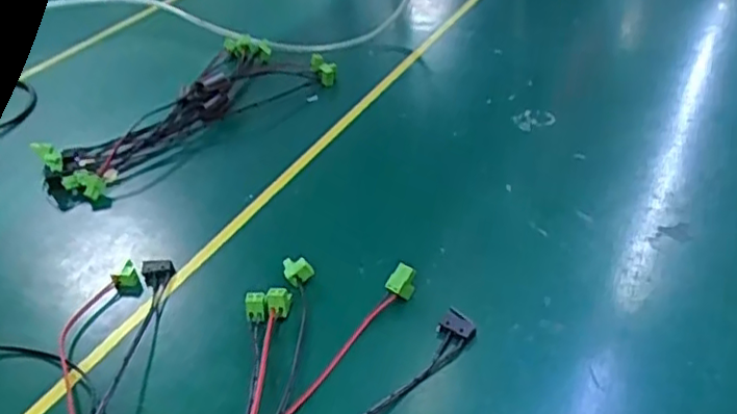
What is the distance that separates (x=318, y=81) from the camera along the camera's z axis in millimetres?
682

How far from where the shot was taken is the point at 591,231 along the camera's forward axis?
443 mm

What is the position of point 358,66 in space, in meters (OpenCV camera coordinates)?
(-0.011, -0.160, 0.759)

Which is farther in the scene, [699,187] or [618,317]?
[699,187]

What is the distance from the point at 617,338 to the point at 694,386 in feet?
0.149

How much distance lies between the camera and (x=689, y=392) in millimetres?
332

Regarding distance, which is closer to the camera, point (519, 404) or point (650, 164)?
point (519, 404)

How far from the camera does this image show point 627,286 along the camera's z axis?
398 millimetres

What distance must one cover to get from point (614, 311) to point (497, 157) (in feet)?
0.630

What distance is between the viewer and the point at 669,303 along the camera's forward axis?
387mm

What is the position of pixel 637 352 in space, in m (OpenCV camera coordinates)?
(0.145, 0.078, 0.360)

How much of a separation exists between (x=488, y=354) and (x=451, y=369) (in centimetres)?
2.4

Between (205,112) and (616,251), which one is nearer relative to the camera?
(616,251)

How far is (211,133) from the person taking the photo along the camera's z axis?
2.021ft

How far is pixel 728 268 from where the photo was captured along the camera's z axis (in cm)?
40.0

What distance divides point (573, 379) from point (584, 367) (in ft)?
0.033

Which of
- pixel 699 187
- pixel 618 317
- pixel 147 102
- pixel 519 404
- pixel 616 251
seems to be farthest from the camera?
pixel 147 102

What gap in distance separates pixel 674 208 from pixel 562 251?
86 millimetres

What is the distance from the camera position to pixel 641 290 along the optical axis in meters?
0.395

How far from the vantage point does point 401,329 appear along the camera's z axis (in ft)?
1.324

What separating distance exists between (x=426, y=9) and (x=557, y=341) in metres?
0.645

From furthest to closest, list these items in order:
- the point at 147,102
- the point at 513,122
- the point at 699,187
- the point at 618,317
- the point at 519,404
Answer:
the point at 147,102, the point at 513,122, the point at 699,187, the point at 618,317, the point at 519,404

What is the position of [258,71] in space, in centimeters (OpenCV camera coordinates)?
(-12.3, -15.2, 74.8)
